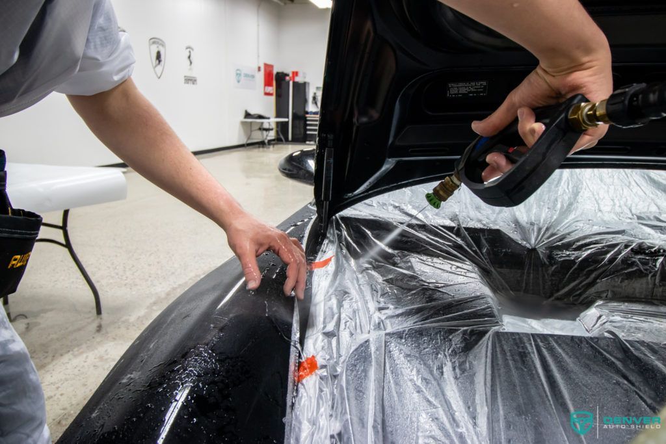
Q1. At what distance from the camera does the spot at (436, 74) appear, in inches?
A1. Roughly 27.3 inches.

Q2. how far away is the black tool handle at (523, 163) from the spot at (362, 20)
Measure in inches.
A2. Approximately 11.6 inches.

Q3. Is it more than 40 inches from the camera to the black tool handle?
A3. no

